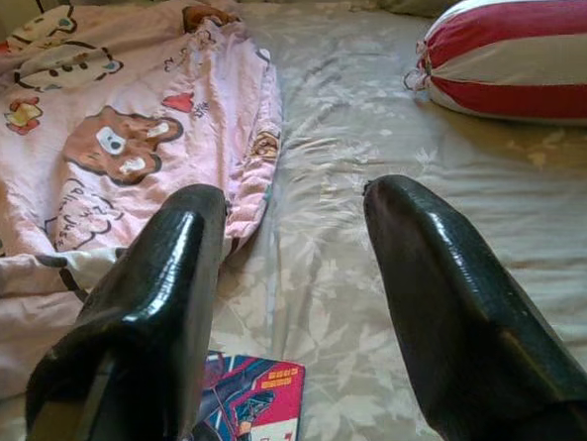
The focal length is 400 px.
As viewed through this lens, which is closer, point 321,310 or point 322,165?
point 321,310

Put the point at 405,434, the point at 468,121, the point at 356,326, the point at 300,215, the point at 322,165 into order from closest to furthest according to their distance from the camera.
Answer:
the point at 405,434 < the point at 356,326 < the point at 300,215 < the point at 322,165 < the point at 468,121

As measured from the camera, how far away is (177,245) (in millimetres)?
65

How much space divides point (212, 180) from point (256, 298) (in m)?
0.202

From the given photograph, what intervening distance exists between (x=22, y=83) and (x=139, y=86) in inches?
9.25

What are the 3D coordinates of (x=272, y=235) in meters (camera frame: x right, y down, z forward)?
(-0.028, 0.019, 0.519)

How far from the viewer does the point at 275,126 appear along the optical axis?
2.183 ft

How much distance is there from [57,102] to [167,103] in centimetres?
21.1

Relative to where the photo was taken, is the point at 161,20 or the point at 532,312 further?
the point at 161,20

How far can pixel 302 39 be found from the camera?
98.8cm

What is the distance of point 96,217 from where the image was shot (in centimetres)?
49.6

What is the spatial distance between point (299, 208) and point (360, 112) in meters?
0.289

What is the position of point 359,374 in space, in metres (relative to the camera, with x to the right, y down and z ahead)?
(0.065, 0.151, 0.392)

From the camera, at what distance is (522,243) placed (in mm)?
515

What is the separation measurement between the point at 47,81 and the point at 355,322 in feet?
2.540

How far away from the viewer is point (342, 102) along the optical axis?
0.769 metres

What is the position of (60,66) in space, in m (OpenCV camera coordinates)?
(-0.494, -0.326, 0.819)

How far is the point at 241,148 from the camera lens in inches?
24.63

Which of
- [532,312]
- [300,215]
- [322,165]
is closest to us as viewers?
[532,312]

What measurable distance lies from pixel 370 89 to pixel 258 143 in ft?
1.026

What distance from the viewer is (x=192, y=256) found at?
6.6 cm

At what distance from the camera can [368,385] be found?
0.384 meters

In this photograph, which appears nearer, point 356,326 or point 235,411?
point 235,411
